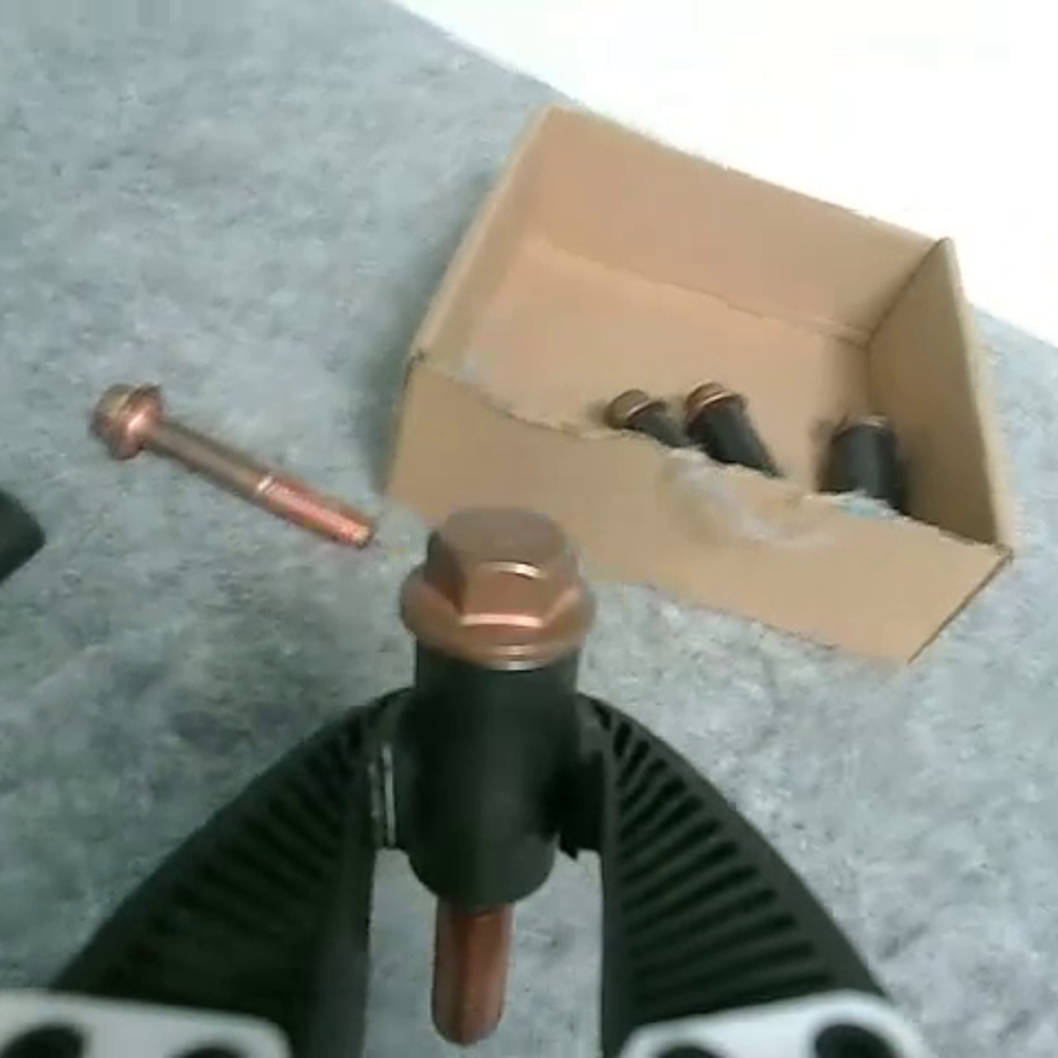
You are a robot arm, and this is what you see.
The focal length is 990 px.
For reaching the copper bolt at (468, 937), does the brown cardboard box at (620, 263) go up or down in the picture? Answer in JSON.
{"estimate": "down"}
Is the measured width of the brown cardboard box at (620, 263) below 8 cm? Answer in JSON.
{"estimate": false}
hey, quick one: if someone slid the copper bolt over to the brown cardboard box at (620, 263), would it be getting closer to the camera or farther from it? Answer in JSON.
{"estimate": "farther"}
